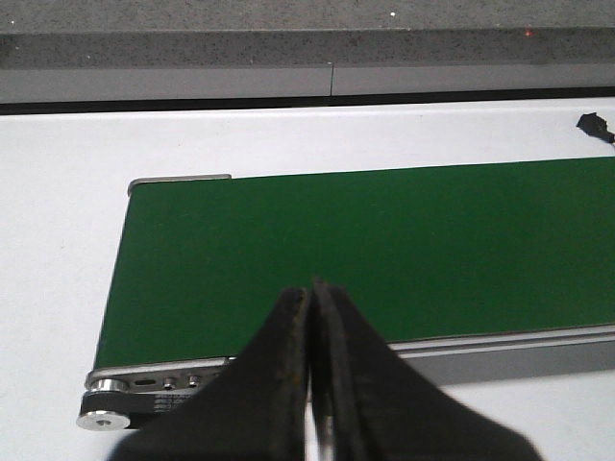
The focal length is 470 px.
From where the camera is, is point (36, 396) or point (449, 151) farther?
point (449, 151)

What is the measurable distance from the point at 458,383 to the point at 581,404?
8.3 centimetres

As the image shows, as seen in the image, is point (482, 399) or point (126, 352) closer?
point (126, 352)

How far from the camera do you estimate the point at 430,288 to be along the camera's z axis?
0.31 m

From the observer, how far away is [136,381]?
273 mm

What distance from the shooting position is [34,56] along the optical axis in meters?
0.49

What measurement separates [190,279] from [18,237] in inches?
8.05

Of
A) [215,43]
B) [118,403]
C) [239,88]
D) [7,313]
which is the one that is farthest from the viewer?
[239,88]

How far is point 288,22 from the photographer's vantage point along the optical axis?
49.4 centimetres

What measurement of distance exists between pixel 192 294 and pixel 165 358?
0.146ft

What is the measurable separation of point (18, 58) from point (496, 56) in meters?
0.51

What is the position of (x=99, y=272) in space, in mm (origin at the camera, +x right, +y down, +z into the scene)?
(-174, 53, 395)

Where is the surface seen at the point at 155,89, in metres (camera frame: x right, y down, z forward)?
(-0.173, -0.135, 0.534)

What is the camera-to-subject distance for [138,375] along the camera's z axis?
0.27m

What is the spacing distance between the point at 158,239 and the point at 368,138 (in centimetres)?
27.3

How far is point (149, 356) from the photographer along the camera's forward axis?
0.28 metres

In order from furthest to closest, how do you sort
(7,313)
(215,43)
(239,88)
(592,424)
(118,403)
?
(239,88), (215,43), (7,313), (592,424), (118,403)

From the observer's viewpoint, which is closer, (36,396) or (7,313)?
(36,396)

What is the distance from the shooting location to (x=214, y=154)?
0.50m

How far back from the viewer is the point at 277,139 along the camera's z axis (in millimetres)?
517

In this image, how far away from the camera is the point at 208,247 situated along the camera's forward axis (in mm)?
332

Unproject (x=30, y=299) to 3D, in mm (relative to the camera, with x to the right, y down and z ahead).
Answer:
(-220, 71, 376)

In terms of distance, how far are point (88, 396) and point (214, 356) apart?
2.74 inches
